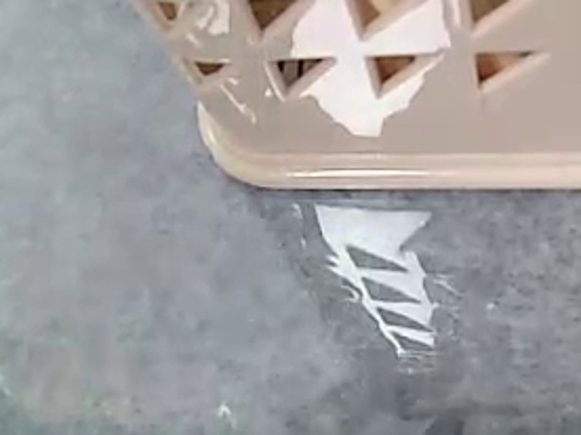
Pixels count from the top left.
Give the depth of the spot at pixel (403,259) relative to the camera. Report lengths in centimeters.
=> It's about 17.6 cm away.
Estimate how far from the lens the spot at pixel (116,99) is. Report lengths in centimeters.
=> Depth: 20.9 cm.
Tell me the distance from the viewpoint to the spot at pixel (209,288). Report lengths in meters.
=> The depth is 0.184 m.
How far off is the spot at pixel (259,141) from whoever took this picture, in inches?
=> The camera is 7.1 in from the spot at pixel (259,141).
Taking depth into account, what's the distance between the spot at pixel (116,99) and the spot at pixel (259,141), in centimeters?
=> Around 4.5 cm, point to point.
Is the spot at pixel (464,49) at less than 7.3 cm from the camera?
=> no
